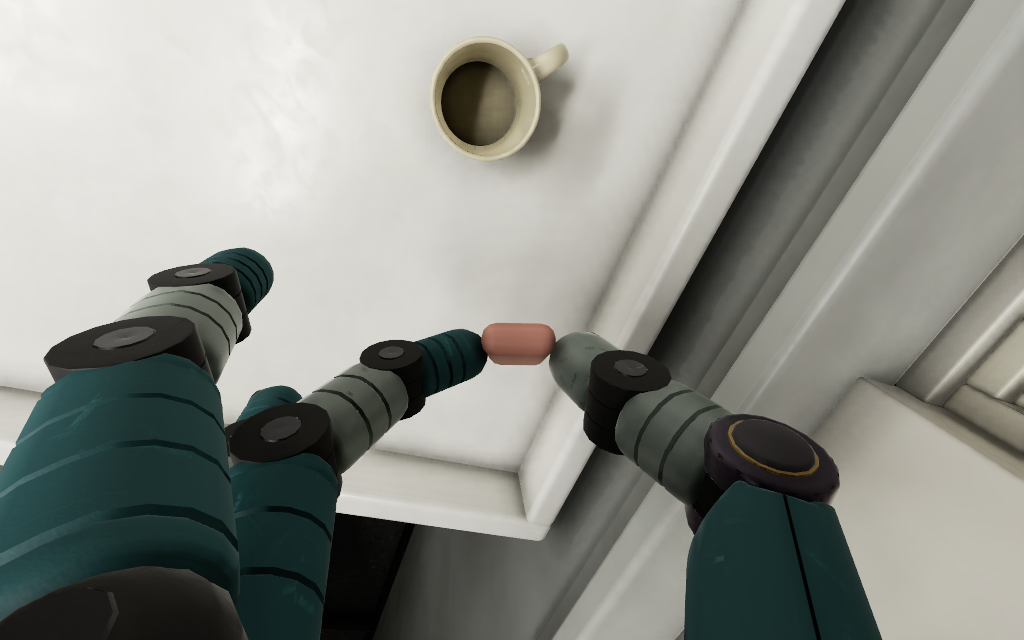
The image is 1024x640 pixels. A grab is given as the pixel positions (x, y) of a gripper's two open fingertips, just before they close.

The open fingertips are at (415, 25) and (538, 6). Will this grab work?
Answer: No

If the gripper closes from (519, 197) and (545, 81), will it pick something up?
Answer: No

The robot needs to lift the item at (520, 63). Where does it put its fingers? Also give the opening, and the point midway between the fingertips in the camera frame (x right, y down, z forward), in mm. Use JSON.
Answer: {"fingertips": [[502, 164], [503, 34]], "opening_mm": 89, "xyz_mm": [-7, -170, 323]}

